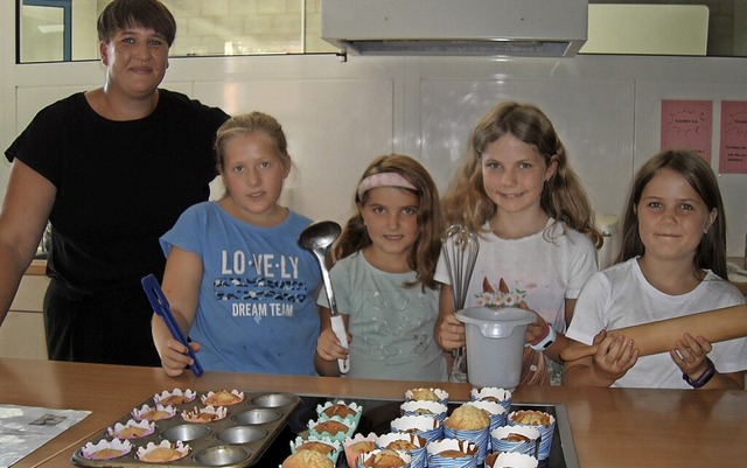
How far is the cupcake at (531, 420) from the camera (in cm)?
93.6
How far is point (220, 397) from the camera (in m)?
1.05
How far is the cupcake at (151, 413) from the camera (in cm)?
99.7
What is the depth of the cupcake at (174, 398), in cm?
105.4
